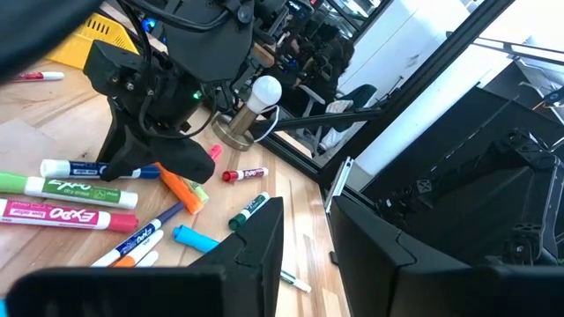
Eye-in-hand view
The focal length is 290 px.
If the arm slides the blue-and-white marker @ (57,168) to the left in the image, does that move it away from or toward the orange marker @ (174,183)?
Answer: away from
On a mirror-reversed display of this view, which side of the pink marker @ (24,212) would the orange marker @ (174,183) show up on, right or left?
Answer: left
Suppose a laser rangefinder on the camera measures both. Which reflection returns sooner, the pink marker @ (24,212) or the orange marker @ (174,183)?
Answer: the pink marker
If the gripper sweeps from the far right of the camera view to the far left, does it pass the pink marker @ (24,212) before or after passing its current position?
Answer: after
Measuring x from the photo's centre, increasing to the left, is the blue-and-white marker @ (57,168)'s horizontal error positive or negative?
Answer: positive
